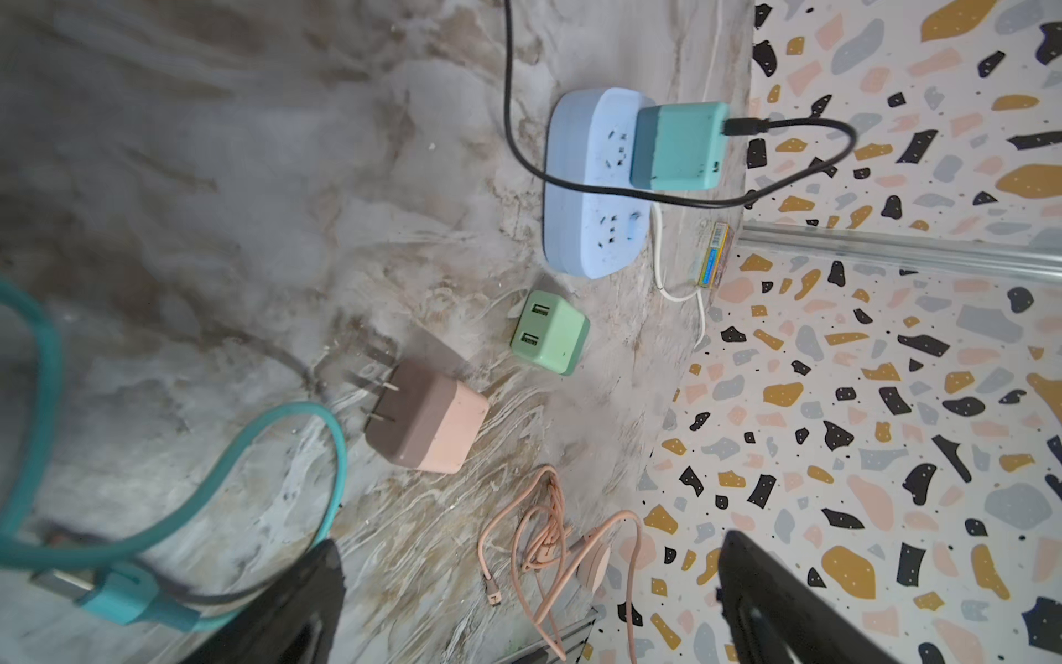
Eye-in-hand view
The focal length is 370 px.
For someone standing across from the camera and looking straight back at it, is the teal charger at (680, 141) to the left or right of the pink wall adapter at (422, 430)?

Left

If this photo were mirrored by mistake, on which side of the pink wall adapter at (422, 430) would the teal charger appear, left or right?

Left

